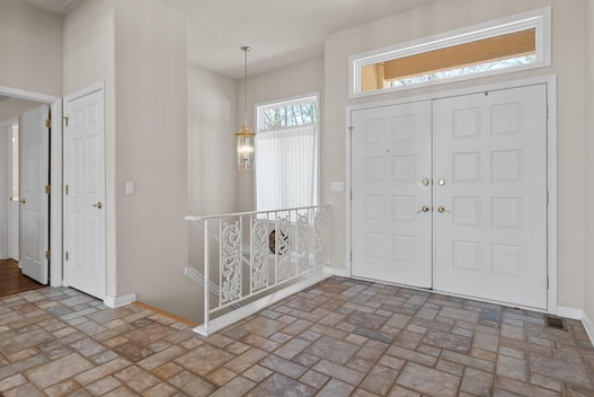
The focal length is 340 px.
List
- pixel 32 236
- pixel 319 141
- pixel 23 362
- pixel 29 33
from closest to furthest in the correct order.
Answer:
pixel 23 362 < pixel 29 33 < pixel 32 236 < pixel 319 141

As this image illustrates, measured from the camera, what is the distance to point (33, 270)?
4149 millimetres

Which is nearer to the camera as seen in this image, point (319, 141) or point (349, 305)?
point (349, 305)

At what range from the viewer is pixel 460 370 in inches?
90.8

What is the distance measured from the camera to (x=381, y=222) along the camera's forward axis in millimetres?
4211

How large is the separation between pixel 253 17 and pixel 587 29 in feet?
10.7

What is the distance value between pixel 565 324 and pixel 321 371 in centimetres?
230

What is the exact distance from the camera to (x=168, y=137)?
376cm

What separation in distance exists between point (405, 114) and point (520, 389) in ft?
9.25

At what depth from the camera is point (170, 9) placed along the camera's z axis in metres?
3.76

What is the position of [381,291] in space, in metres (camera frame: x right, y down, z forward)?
(0.93, 1.03, 3.91)

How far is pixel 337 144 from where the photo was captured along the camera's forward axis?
4488 mm

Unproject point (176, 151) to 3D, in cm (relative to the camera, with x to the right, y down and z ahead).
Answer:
(-139, -54, 386)

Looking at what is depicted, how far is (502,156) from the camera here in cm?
351

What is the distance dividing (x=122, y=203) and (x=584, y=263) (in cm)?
428

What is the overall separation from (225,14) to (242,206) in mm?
3446

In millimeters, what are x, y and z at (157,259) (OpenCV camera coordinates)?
(-1527, 667, 3673)

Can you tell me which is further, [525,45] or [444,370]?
[525,45]

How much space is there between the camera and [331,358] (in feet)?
7.90

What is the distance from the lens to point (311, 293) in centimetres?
380

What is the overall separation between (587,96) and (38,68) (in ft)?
17.8

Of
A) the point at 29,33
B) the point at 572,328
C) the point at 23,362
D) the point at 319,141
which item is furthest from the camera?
the point at 319,141

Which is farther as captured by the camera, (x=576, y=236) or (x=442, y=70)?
(x=442, y=70)
